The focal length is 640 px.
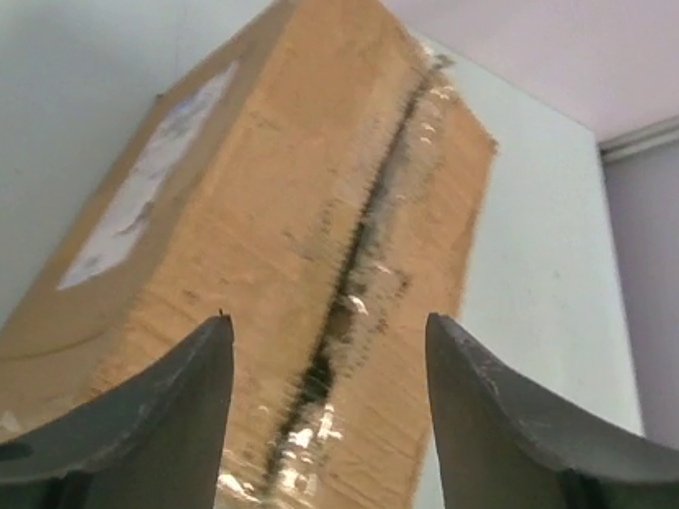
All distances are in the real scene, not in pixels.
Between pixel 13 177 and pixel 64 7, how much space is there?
12.0 centimetres

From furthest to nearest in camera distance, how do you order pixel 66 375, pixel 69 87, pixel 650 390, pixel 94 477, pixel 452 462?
1. pixel 650 390
2. pixel 69 87
3. pixel 66 375
4. pixel 452 462
5. pixel 94 477

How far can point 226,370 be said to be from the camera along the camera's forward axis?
13.5 centimetres

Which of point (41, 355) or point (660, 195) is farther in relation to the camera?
point (660, 195)

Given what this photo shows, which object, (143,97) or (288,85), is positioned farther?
(143,97)

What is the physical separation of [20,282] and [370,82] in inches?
8.51

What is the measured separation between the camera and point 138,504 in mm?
77

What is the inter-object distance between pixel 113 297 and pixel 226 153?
6.8 cm

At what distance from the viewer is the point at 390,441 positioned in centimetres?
26.4

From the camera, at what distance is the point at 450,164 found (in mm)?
347

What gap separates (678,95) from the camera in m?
0.851

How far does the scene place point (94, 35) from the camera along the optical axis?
40.4 cm

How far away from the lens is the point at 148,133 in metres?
0.369

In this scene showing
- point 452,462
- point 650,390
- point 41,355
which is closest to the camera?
point 452,462

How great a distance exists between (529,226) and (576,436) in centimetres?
67.6

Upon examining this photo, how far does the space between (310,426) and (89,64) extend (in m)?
0.283

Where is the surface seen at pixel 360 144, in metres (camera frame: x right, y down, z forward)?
(0.010, -0.051, 0.294)

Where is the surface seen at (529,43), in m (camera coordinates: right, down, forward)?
(0.215, -0.239, 0.717)

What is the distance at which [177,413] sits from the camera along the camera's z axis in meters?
0.094

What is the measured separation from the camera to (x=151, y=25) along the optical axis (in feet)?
1.425

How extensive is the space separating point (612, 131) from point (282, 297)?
33.28 inches

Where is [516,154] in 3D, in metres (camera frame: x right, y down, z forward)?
(0.205, -0.116, 0.741)

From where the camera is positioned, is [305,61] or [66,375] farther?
[305,61]
